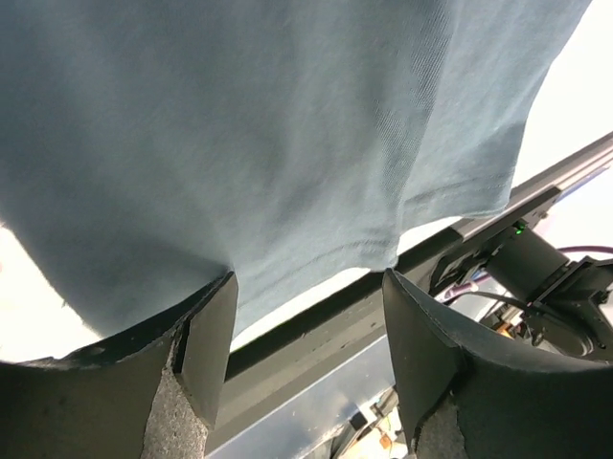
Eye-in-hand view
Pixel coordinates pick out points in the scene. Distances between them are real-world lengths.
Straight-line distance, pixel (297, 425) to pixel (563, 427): 45.1 cm.
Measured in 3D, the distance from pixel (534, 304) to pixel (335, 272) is 23.8 cm.
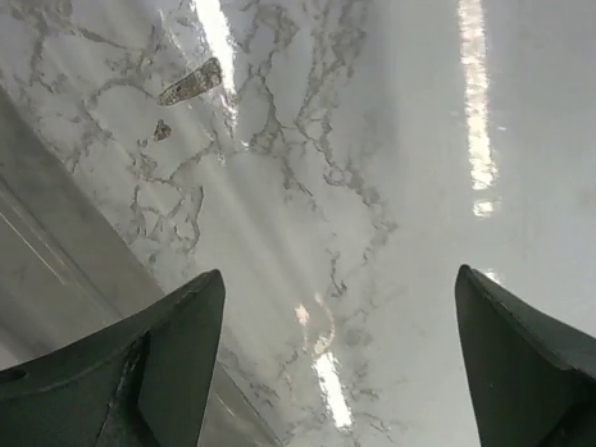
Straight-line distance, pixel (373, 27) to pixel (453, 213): 7.9 cm.
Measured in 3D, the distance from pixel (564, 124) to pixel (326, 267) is 10.8 cm.
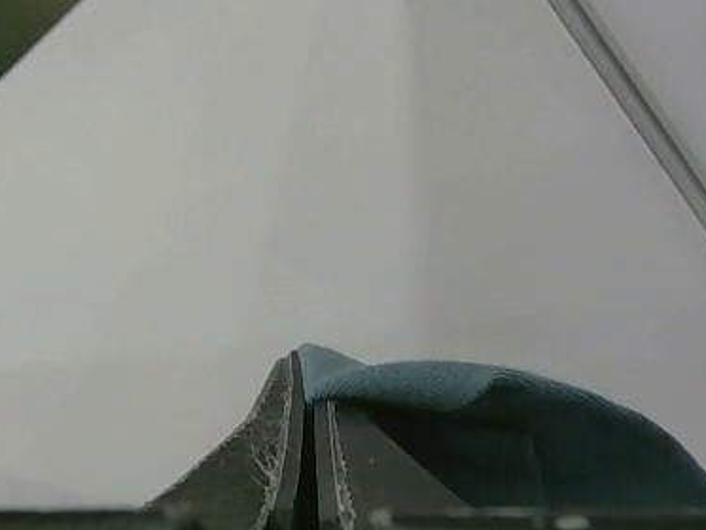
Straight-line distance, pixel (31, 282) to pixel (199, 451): 30.3 cm.
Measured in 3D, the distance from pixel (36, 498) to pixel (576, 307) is 74.9 cm.
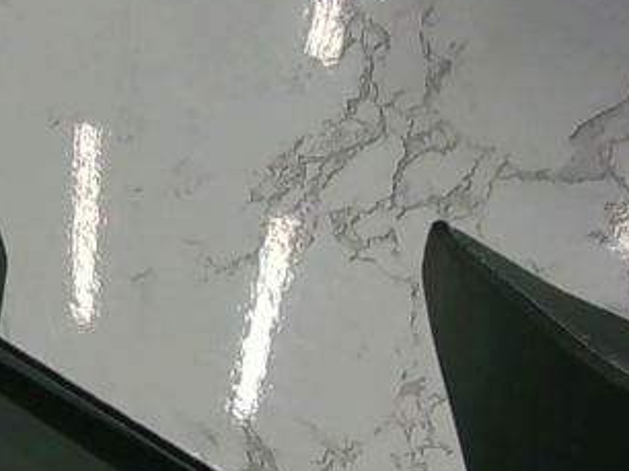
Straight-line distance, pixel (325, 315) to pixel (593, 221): 8.7 cm.
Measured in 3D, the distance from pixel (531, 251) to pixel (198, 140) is 9.8 cm.
